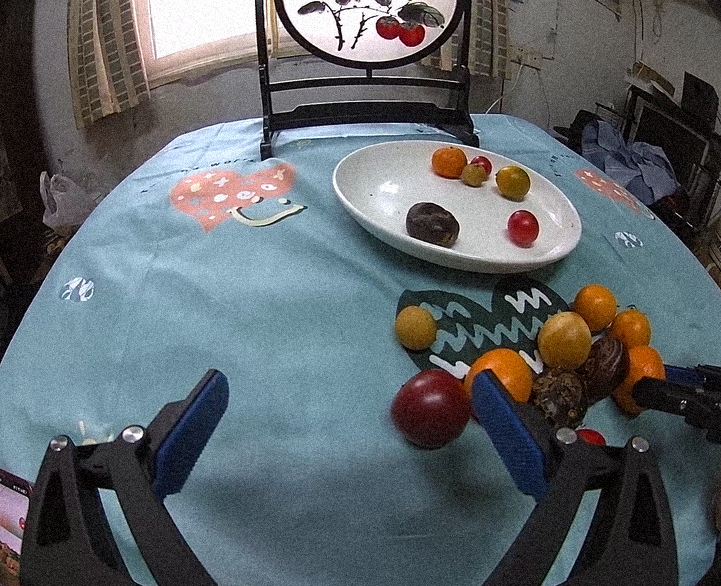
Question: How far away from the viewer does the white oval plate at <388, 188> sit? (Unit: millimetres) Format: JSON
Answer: {"estimate_mm": 318}

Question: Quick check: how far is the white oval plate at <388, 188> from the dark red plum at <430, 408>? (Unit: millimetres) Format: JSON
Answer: {"estimate_mm": 254}

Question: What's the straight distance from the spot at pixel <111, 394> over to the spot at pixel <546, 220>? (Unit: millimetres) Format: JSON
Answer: {"estimate_mm": 419}

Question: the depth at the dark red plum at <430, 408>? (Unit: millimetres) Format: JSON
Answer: {"estimate_mm": 125}

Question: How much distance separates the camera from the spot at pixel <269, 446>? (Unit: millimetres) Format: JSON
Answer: {"estimate_mm": 138}

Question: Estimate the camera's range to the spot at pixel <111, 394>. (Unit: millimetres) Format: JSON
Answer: {"estimate_mm": 144}

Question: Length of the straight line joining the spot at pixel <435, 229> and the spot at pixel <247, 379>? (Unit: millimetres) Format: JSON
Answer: {"estimate_mm": 170}

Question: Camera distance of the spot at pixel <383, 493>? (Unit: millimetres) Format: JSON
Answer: {"estimate_mm": 123}

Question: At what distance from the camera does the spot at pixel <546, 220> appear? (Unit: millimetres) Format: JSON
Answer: {"estimate_mm": 281}

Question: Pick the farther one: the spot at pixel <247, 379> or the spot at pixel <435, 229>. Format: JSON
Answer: {"estimate": "spot at pixel <435, 229>"}

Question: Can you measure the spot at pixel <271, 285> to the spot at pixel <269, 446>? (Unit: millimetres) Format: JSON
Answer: {"estimate_mm": 118}

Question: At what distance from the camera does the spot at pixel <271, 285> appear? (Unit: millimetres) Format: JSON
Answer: {"estimate_mm": 218}

